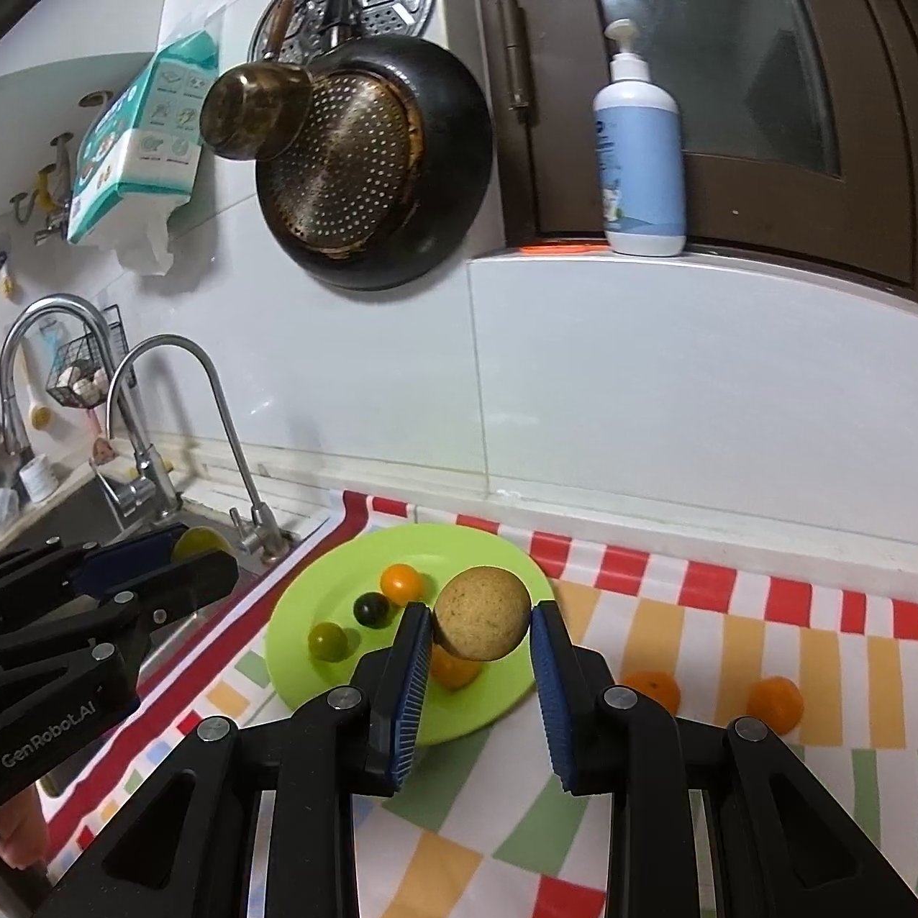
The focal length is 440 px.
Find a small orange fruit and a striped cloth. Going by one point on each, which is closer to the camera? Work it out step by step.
Small orange fruit: at (401, 581), depth ≈ 33.0 cm
Striped cloth: at (726, 662), depth ≈ 26.6 cm
Comparison: 26.6 < 33.0
Closer to the camera: striped cloth
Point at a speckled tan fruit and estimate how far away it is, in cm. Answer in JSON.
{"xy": [482, 612], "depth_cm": 11.1}
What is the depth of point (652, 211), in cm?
23.4
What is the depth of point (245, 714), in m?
0.26
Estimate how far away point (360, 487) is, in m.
0.45
